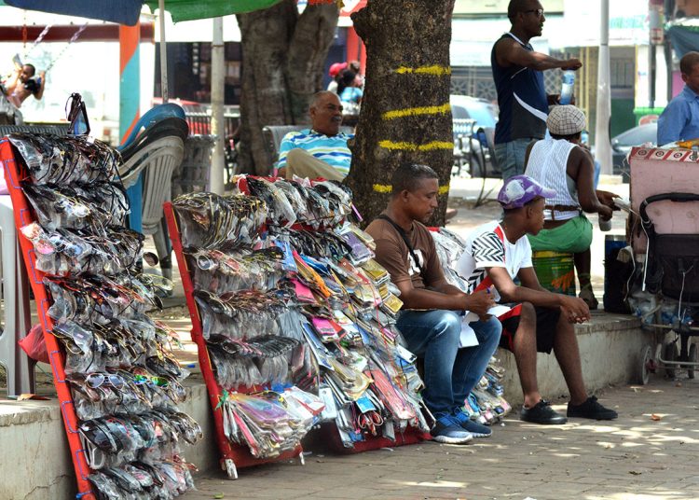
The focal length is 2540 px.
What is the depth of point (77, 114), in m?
10.831
